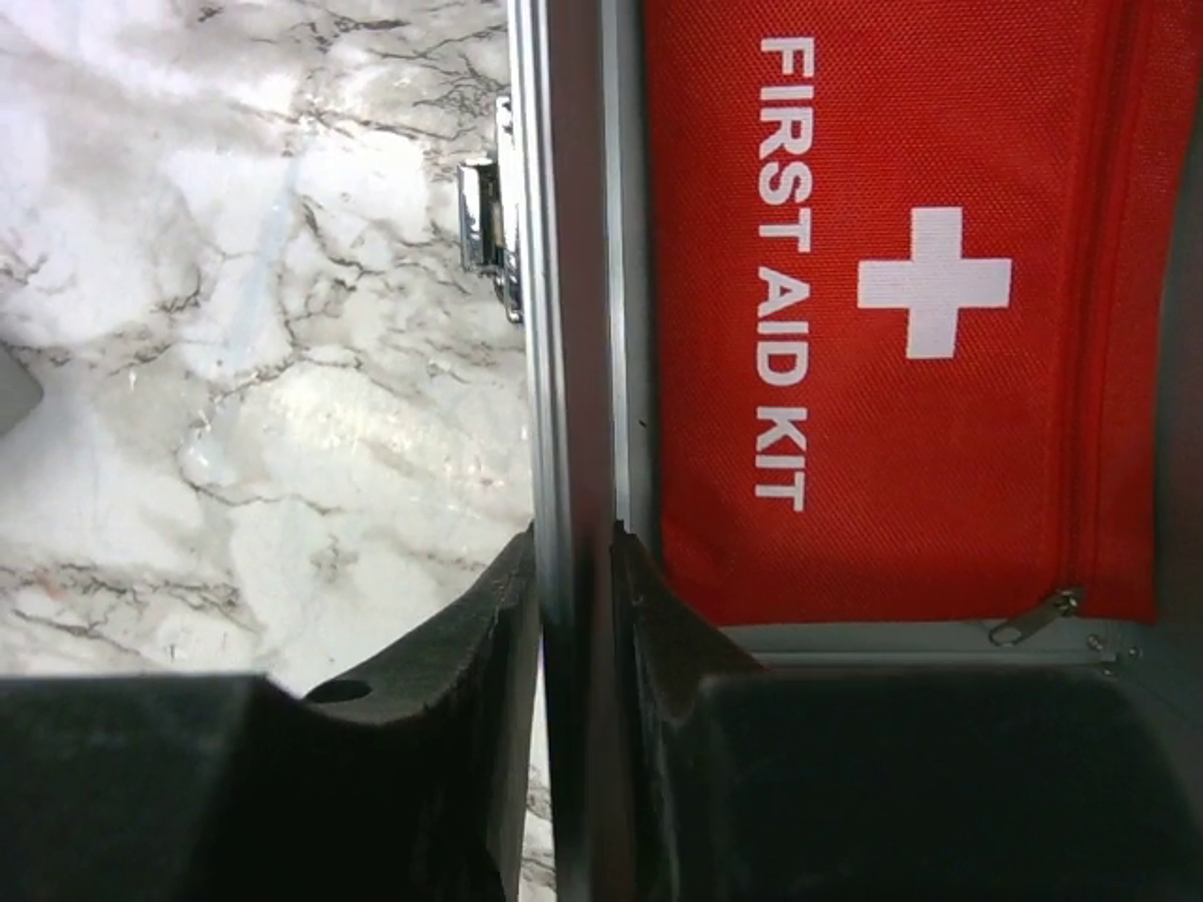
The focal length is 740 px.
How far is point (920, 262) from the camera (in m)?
0.18
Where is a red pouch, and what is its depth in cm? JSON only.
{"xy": [912, 202], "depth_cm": 17.6}
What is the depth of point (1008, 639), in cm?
20.6
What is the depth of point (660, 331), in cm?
19.3
